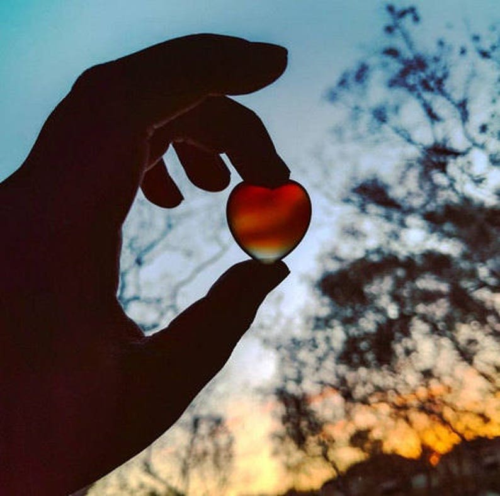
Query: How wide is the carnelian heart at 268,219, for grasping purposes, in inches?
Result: 1.0 inches
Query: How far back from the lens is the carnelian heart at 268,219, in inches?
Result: 11.4 inches
